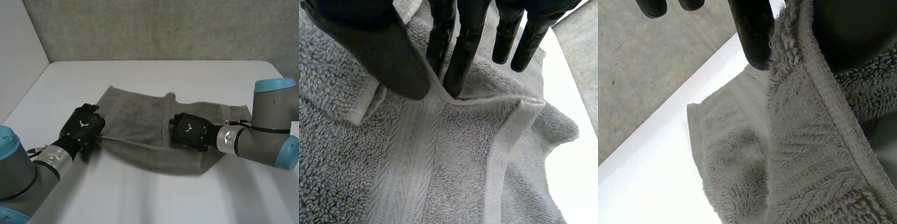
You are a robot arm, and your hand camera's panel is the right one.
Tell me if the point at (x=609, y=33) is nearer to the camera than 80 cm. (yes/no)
Yes.
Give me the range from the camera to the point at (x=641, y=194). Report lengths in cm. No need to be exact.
38 cm.
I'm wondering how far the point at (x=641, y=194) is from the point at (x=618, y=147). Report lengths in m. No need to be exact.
0.32 m.
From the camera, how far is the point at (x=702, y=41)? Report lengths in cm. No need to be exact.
70 cm.
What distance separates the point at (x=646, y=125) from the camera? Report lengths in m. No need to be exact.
0.63 m.
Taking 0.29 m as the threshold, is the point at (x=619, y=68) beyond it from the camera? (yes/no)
Yes.
